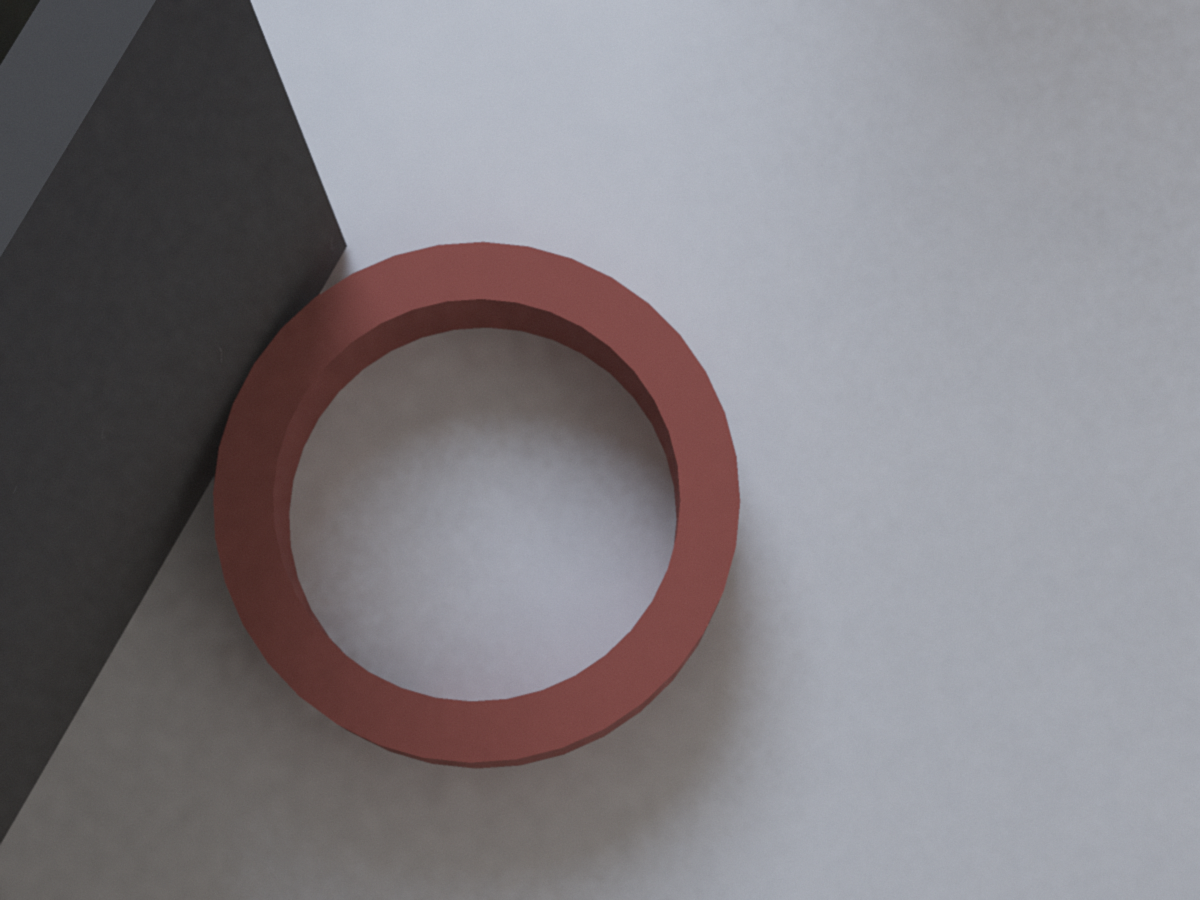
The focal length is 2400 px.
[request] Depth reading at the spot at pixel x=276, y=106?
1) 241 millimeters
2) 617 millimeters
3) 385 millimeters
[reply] 3
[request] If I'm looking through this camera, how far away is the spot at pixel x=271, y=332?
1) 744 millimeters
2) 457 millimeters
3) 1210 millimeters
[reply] 2
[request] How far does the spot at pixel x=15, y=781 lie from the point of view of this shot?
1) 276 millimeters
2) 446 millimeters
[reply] 2
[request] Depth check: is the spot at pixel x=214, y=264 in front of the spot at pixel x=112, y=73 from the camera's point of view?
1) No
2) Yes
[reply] 1
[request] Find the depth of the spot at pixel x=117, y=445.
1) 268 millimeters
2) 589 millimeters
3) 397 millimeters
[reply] 3
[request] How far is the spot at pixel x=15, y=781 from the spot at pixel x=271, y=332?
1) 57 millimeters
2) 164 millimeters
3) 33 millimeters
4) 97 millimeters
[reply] 4
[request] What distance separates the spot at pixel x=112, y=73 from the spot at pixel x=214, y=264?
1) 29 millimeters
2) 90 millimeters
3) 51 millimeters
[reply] 2
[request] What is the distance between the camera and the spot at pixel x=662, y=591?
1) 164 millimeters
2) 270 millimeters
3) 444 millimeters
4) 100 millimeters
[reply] 3
